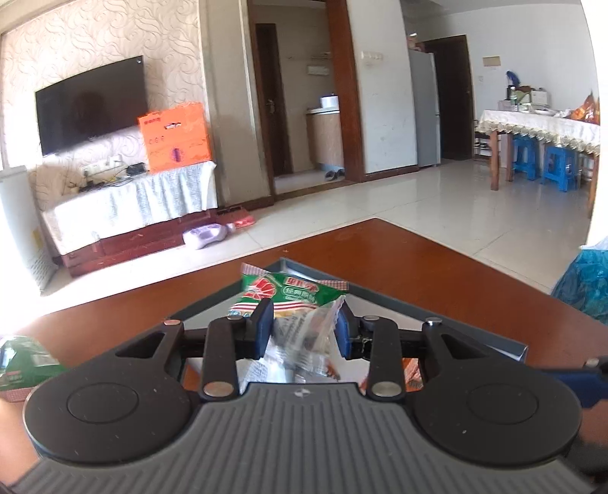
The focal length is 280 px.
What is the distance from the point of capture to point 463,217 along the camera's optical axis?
166.5cm

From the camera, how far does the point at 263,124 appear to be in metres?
2.130

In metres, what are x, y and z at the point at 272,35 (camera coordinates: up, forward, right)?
(2.608, 2.952, -0.420)

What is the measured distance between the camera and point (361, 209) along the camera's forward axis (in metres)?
2.002

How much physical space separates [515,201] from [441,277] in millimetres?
2196

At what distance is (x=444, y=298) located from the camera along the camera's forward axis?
31.0 centimetres

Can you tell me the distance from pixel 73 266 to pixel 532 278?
104.48 inches

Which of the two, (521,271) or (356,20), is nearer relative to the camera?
(521,271)

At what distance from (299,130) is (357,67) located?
4.405ft

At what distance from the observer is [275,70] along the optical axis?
3138mm

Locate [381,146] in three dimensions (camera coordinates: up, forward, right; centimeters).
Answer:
(94.6, 271.9, 78.0)

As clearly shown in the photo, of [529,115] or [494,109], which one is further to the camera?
[494,109]

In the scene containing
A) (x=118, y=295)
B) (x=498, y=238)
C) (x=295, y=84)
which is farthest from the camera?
(x=295, y=84)

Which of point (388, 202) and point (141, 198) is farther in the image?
point (388, 202)

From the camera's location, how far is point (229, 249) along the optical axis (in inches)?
63.65

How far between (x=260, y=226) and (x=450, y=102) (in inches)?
144.46

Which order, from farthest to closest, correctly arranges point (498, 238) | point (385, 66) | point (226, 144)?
point (385, 66) > point (226, 144) > point (498, 238)

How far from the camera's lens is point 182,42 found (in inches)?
64.92

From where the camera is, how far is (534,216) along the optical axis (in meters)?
1.544

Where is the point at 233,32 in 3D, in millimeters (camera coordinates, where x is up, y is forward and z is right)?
(1631, 1761, -566)

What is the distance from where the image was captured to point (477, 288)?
318mm

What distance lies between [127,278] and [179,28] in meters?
1.881

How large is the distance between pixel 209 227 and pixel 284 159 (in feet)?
6.918
